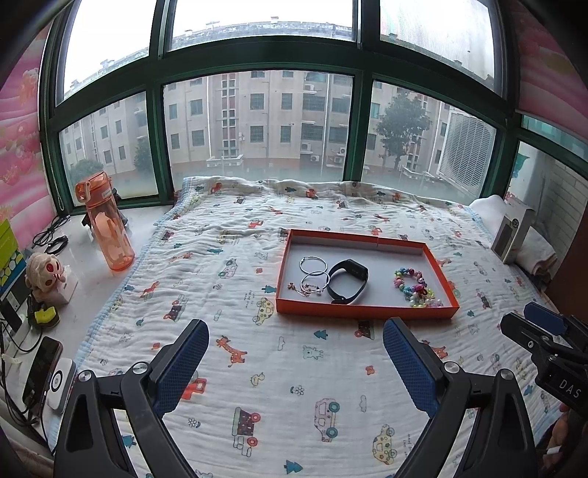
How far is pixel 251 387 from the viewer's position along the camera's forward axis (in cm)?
23.0

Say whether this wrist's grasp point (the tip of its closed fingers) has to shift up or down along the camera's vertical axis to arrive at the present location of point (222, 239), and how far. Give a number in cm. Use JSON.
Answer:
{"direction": "up", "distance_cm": 7.0}

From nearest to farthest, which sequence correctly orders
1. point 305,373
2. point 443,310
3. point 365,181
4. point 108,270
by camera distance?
point 305,373, point 443,310, point 108,270, point 365,181

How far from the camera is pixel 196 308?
0.32m

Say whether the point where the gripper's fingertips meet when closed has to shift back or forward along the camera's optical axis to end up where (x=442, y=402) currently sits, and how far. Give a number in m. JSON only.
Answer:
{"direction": "back", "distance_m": 0.082}

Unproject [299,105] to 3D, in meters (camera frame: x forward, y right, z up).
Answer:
(0.538, 0.013, 0.424)

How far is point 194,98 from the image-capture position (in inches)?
19.71

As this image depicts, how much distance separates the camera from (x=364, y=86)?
0.47 meters

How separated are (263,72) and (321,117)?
218mm

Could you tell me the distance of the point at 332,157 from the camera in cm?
63.5

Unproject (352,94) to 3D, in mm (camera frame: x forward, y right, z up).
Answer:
(506, 163, 456)

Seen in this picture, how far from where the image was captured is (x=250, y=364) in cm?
25.6

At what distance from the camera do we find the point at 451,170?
0.64m

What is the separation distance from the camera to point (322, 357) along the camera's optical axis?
0.880 ft

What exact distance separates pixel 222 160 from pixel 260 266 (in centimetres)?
41.9

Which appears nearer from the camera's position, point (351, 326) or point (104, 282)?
point (351, 326)

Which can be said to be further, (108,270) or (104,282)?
(108,270)

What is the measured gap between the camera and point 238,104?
1.730 ft

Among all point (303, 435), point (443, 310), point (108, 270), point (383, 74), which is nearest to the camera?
point (303, 435)

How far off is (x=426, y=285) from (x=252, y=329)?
30.9 cm

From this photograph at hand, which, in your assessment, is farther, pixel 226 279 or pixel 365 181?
pixel 365 181

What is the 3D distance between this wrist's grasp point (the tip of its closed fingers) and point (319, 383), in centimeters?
16.3

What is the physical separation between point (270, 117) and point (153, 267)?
50.0 cm

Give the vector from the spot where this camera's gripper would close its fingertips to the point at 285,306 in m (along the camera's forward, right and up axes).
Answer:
(0.184, -0.013, -0.037)

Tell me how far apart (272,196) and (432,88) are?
0.61 metres

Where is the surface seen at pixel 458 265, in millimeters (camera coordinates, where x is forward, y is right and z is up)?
(430, 385, -22)

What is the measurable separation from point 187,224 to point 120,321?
0.972 feet
